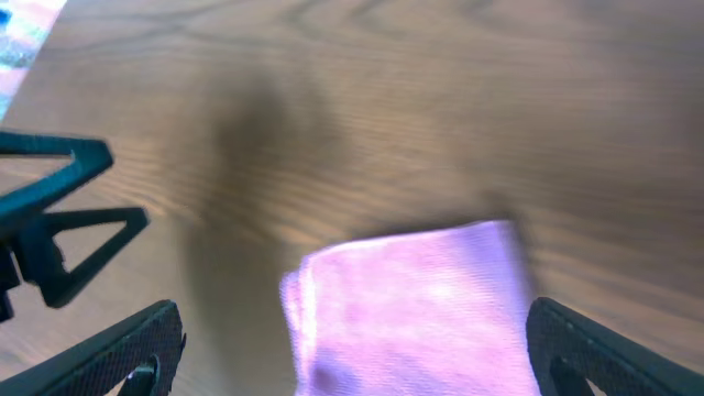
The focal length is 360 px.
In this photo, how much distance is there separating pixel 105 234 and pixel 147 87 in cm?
19.6

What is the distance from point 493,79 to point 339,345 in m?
0.241

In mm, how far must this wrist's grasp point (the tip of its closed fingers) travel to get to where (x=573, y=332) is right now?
52

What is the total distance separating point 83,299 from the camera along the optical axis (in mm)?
385

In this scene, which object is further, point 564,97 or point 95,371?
point 564,97

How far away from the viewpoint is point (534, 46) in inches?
11.50

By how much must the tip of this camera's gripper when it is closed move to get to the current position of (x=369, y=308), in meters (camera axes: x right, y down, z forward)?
(0.014, 0.039, 0.140)

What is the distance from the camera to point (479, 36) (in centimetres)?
31.3

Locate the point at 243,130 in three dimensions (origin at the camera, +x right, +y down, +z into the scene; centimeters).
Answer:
(-11.1, -7.0, 37.8)

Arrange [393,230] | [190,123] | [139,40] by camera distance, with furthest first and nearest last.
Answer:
[139,40] → [190,123] → [393,230]

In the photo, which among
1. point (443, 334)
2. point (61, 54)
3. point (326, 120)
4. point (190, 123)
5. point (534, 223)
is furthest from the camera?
point (61, 54)

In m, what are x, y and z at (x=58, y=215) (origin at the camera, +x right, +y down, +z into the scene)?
(-0.201, 0.013, 0.244)

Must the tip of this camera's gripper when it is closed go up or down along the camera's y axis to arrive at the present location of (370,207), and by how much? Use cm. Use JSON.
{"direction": "up", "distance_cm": 2.6}

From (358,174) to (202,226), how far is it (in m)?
0.168

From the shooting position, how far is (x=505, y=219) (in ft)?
0.847

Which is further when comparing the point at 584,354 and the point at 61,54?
the point at 61,54

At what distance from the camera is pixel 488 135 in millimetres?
282

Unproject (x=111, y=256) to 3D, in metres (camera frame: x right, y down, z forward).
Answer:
(-0.166, 0.042, 0.247)

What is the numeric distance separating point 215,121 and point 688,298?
422 millimetres

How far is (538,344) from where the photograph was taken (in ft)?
0.289

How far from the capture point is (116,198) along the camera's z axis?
0.417 metres

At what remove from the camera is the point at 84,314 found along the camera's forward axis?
0.377 m

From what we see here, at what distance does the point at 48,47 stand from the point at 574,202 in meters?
0.796

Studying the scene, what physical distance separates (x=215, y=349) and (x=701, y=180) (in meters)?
0.378

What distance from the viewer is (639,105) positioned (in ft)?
0.821

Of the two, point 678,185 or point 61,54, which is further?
point 61,54

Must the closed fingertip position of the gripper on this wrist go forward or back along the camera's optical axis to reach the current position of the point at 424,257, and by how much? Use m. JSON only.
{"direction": "forward", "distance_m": 0.129}
